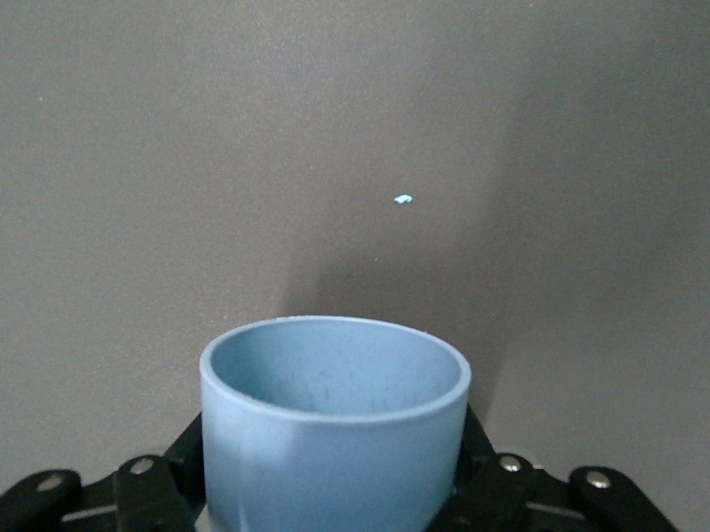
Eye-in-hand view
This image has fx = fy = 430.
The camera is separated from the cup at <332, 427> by 9.3 centimetres.
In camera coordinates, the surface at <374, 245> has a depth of 18.8 centimetres.
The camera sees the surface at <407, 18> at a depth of 18.2 centimetres.
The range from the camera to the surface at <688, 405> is 18.7 centimetres.
